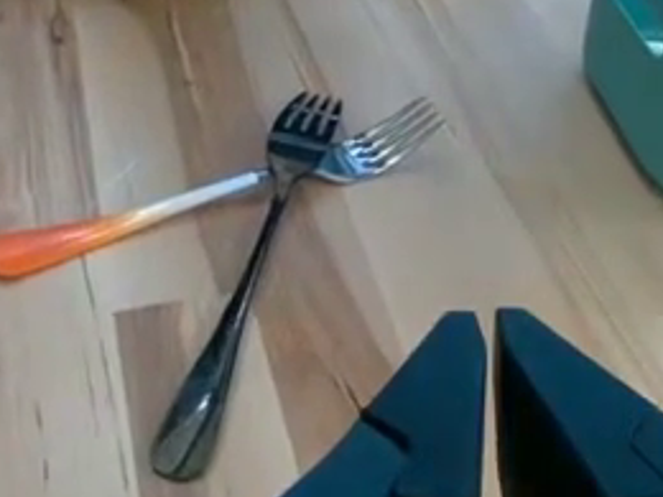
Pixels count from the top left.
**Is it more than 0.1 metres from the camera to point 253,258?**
yes

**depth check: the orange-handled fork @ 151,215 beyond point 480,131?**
no

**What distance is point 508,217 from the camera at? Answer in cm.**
32.0

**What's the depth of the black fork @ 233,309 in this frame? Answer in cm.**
27.8

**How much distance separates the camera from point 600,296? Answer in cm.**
29.9

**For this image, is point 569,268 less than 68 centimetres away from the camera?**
yes

